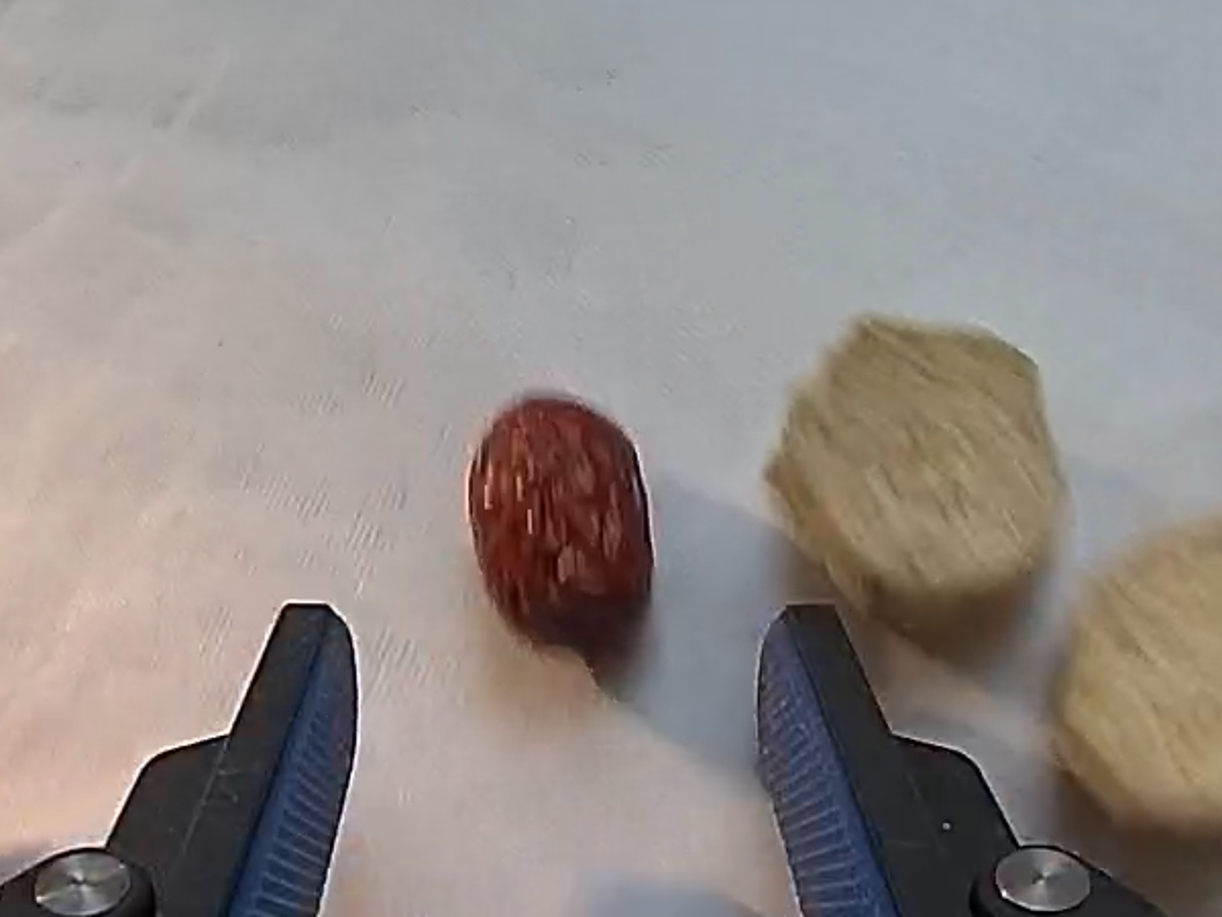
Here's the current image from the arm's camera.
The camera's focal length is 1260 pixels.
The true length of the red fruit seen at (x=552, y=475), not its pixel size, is 0.028 m.
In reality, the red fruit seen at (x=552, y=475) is 0.019 m wide.
